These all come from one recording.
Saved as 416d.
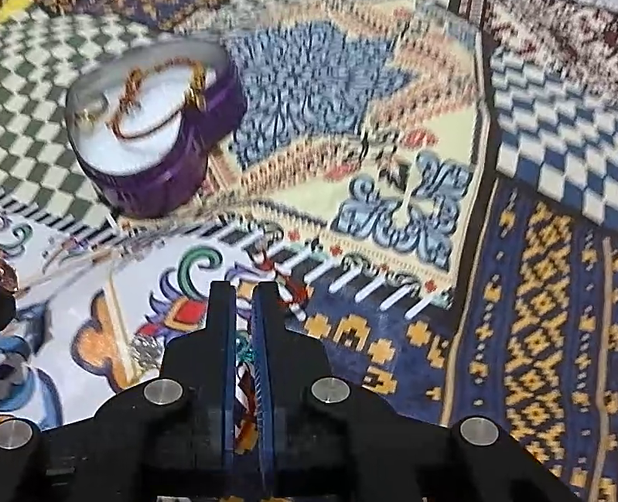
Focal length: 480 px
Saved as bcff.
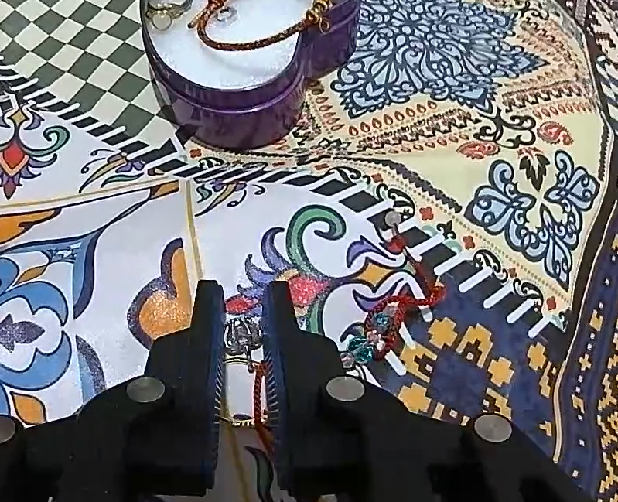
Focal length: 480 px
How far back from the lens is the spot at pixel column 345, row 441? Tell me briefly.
7.6 cm from the camera.
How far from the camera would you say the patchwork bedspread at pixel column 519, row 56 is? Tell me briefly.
21.3 cm.
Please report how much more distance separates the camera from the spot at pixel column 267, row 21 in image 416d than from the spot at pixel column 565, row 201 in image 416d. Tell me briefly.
10.0 cm more distance.
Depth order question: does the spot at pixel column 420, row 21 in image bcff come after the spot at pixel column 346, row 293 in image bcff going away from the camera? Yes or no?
Yes
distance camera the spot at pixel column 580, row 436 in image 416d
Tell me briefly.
Roughly 14.8 cm.
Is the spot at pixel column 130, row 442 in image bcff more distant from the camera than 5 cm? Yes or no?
Yes
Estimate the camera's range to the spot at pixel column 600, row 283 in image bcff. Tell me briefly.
About 16.7 cm.
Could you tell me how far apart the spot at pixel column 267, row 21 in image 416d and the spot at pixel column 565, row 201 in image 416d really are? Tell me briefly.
Roughly 23.3 cm in a straight line.
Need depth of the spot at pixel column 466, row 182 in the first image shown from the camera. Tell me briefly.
That's 20.3 cm.
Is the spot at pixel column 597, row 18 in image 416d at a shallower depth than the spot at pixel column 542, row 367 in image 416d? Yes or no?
No
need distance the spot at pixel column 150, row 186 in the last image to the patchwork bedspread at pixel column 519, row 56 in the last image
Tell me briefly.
About 18.9 cm, straight-line.
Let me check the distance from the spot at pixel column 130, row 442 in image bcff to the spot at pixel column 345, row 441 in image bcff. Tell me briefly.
Around 3.5 cm, point to point.
